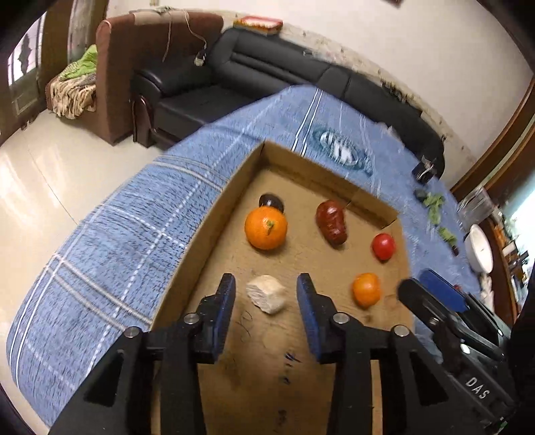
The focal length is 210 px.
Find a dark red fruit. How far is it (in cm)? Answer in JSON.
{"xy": [332, 222], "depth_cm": 20.0}
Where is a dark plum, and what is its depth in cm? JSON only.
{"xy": [271, 201], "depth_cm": 18.8}
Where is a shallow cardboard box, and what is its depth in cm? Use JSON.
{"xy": [207, 221], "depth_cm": 14.2}
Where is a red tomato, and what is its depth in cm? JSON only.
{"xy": [384, 246], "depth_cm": 21.2}
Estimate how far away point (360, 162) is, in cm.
35.4
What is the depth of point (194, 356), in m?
0.062
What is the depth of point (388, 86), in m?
0.961
